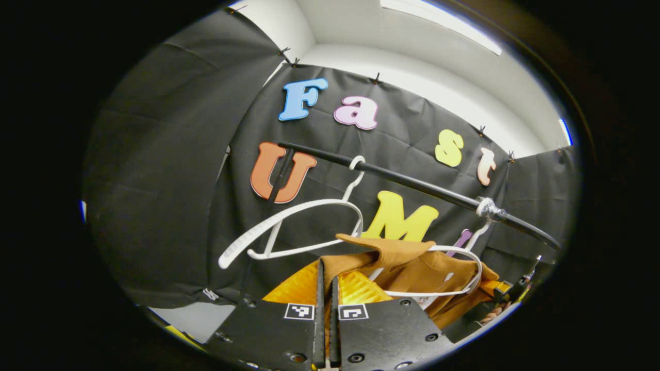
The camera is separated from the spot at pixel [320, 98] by 77.4 centimetres.
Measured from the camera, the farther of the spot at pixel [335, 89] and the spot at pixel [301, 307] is the spot at pixel [335, 89].
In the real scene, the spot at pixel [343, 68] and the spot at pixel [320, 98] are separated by 35.0 centimetres, point to point.
